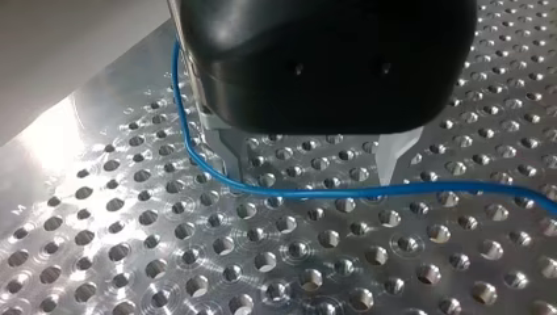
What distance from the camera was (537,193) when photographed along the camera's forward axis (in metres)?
0.174

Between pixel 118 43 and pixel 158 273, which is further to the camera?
pixel 118 43

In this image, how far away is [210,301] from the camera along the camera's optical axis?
0.154 meters

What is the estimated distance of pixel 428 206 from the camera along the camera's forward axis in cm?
17.6

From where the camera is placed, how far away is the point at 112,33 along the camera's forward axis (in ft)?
1.048

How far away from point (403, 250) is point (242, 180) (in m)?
0.076

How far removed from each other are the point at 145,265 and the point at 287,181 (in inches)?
2.88

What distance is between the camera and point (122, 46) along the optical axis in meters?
0.304

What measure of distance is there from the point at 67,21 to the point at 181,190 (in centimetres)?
24.2

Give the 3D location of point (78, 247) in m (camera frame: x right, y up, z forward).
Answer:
(-0.090, -0.034, 0.176)

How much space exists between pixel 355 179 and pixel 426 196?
32 mm

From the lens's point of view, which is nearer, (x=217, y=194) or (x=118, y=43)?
(x=217, y=194)

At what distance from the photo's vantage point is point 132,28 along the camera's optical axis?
0.324m

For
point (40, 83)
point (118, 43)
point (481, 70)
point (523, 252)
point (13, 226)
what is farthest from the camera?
point (118, 43)

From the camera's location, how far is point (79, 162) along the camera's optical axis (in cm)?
21.4

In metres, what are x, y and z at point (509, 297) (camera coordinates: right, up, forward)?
(0.082, -0.046, 0.145)

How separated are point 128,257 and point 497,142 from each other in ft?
0.597

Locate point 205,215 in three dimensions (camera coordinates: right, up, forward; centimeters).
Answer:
(-3.5, -2.1, 18.2)

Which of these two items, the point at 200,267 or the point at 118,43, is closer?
the point at 200,267

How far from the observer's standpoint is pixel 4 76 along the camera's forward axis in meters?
0.287

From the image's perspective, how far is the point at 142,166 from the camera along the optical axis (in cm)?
20.8

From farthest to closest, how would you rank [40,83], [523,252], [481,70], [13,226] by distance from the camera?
1. [40,83]
2. [481,70]
3. [13,226]
4. [523,252]

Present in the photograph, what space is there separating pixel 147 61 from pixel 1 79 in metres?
0.108
